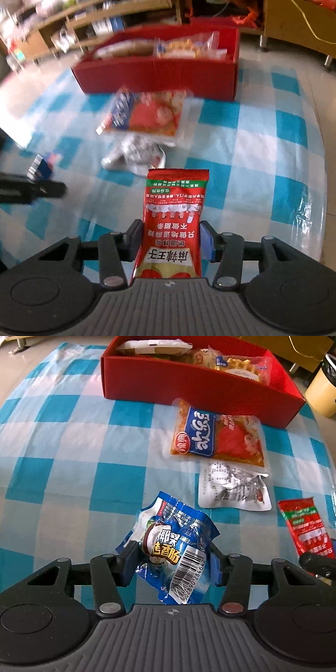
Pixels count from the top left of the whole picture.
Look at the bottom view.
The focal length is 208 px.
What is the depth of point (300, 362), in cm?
69.3
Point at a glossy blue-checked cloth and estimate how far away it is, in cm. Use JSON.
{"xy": [61, 467], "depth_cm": 20.9}
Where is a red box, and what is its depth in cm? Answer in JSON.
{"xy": [196, 386], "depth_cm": 23.4}
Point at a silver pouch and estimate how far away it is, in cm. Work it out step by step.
Position in the image: (232, 489)
Endpoints: (234, 508), (236, 465)
Size in the image = sqrt((236 - 234)^2 + (508 - 465)^2) = 43 px
Physical size: about 5.0 cm
Distance = focal length * physical size / size in the image = 208 * 5.0 / 43 = 24.2 cm
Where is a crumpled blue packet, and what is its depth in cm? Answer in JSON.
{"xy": [173, 550], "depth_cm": 12.9}
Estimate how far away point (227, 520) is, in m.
0.222
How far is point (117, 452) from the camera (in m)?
0.227
